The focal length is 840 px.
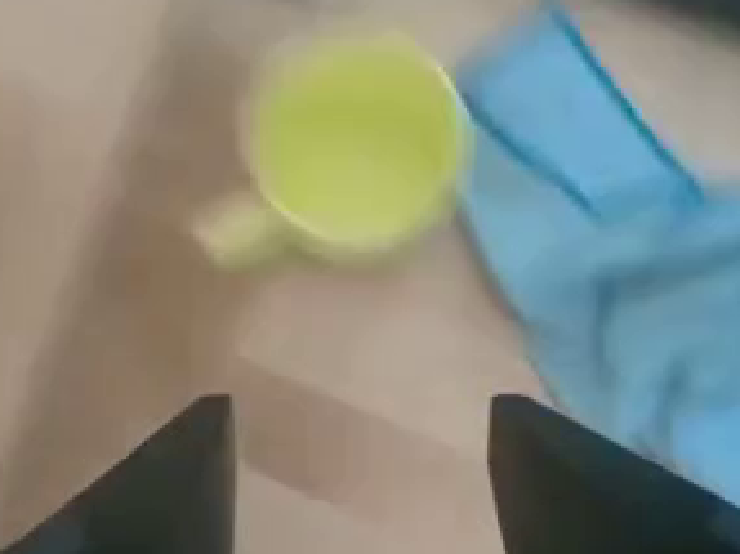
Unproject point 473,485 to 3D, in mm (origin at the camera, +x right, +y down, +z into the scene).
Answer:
(49, 101, 405)

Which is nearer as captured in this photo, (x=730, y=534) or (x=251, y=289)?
(x=730, y=534)

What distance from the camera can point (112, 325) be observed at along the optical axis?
0.41m

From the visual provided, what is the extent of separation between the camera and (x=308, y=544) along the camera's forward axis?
399 millimetres

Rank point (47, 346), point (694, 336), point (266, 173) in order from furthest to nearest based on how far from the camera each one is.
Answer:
point (694, 336)
point (266, 173)
point (47, 346)

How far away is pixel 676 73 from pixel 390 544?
275 mm

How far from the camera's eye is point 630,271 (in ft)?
1.28

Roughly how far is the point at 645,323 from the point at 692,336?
0.066 feet

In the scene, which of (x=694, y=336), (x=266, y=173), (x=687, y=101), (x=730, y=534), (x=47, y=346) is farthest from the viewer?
(x=687, y=101)

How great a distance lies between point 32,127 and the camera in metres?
0.28

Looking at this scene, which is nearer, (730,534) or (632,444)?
(730,534)

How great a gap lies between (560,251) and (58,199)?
232 millimetres

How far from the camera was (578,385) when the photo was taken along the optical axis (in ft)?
1.32

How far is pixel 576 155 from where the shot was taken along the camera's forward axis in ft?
1.41

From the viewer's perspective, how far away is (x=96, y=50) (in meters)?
0.29

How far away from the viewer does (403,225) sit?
0.34m

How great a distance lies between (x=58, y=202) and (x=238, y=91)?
0.587 feet

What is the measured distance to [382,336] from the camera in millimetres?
417

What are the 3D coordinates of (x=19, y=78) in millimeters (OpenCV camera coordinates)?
(-124, -70, 284)

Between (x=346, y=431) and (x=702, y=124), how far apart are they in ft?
0.77

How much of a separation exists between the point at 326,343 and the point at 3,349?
7.00 inches

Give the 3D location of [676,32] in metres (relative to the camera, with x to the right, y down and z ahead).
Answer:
(0.154, -0.124, 0.442)

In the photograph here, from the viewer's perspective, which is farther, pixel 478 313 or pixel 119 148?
pixel 478 313
